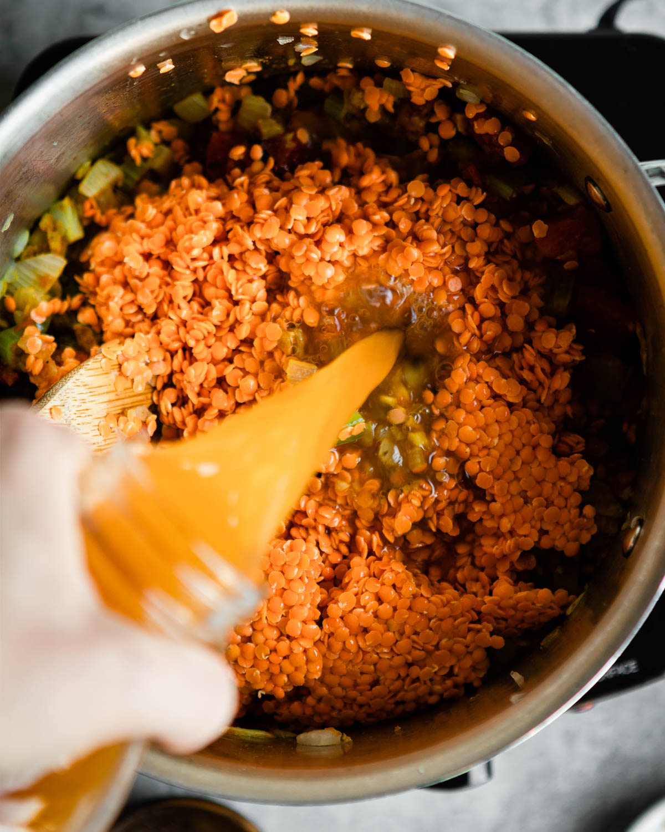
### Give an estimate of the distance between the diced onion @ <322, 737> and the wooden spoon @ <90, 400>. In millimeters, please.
104 mm

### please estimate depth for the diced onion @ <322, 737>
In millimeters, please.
263 mm

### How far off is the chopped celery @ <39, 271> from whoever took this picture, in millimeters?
275 mm

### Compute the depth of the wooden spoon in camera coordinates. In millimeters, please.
266 mm

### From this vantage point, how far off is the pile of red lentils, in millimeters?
274 mm

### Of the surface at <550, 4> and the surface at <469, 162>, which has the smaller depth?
The surface at <469, 162>

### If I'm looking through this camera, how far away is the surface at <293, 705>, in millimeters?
270 mm

